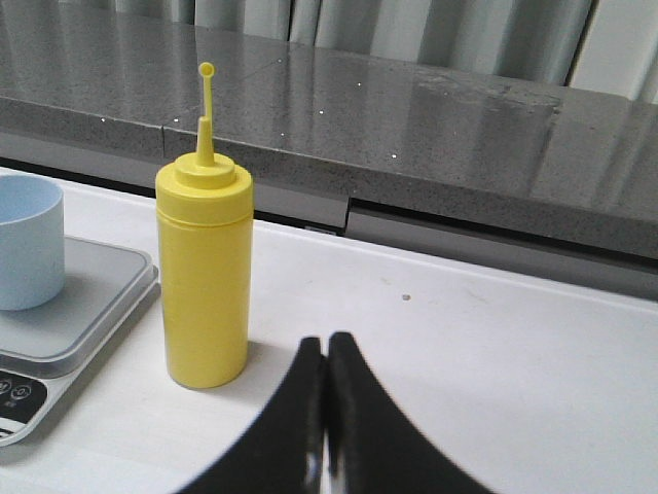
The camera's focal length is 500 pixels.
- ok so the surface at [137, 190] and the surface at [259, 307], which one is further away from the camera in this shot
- The surface at [137, 190] is deeper.
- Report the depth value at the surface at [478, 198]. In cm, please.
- I'd say 53.2 centimetres.
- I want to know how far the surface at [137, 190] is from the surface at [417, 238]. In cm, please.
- 35.3 centimetres
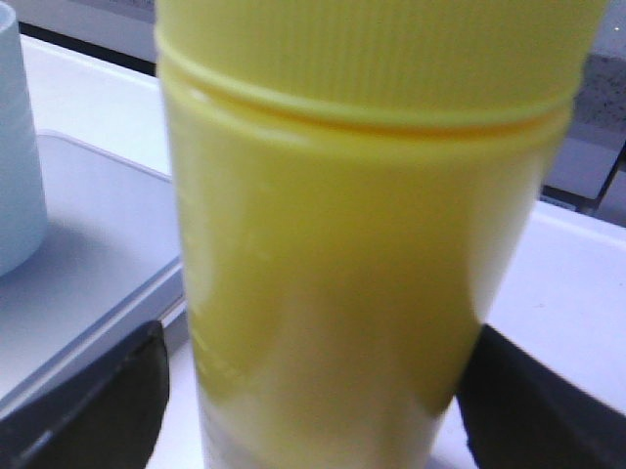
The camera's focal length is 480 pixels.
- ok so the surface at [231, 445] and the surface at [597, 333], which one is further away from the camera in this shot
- The surface at [597, 333] is deeper.
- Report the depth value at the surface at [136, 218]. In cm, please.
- I'd say 21.1 centimetres.
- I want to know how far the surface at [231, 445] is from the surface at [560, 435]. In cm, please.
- 6.3 centimetres
